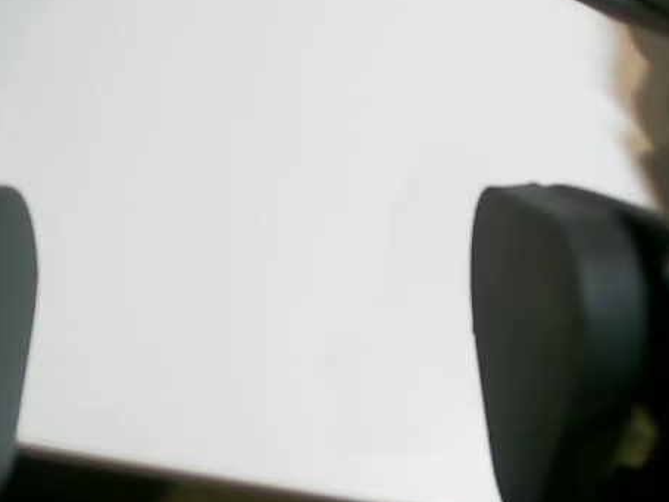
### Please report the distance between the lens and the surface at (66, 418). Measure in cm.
Maybe 20.8cm.

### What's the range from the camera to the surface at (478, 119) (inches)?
Roughly 10.9in.

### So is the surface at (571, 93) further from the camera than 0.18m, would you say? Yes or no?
yes

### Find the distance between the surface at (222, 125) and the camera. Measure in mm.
It's 261mm away.

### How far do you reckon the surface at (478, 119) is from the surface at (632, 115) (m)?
0.054m or so.

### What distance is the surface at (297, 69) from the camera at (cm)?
Close to 27.6cm.

